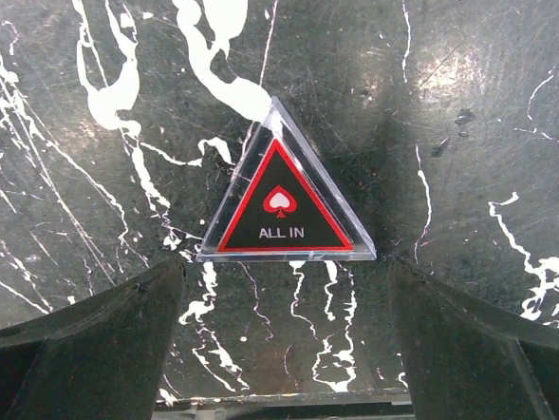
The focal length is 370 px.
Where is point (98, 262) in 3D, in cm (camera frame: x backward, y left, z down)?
(-16.8, 8.2, 2.4)

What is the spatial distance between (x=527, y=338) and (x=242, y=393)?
187 millimetres

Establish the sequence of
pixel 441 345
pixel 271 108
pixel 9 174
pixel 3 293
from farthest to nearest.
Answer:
pixel 3 293 → pixel 9 174 → pixel 271 108 → pixel 441 345

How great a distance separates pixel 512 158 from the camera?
0.418 ft

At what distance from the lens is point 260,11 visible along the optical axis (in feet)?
0.36

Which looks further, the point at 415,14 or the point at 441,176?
the point at 441,176

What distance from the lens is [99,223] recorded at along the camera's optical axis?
0.511ft

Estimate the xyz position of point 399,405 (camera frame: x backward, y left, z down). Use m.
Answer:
(-0.226, -0.075, 0.122)

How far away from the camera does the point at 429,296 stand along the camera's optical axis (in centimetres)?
10.3

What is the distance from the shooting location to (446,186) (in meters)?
0.14

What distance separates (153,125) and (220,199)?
3.6 cm

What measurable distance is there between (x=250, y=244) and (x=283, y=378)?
0.347 ft

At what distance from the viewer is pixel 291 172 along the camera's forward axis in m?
0.13

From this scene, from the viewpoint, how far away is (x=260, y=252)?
0.15 meters

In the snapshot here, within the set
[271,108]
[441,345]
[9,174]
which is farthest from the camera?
[9,174]

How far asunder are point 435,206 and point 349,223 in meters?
0.03

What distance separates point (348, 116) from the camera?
12.4 cm

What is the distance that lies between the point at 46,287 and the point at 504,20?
0.21 m

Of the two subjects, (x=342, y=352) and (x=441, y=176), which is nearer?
(x=441, y=176)

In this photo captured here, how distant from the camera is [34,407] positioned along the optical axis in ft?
0.21

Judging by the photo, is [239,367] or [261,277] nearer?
[261,277]

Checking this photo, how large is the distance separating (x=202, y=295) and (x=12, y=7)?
126mm

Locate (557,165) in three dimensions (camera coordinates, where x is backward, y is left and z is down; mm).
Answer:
(-128, -98, -16)
